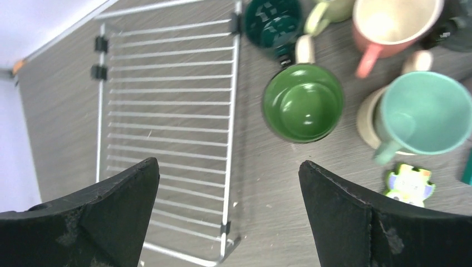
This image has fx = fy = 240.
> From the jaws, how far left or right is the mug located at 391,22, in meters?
right: 0.194
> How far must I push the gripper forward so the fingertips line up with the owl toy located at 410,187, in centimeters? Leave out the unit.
7.6
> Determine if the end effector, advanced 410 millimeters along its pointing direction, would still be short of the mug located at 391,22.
nope
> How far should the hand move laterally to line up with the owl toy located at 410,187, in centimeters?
right: 25.2
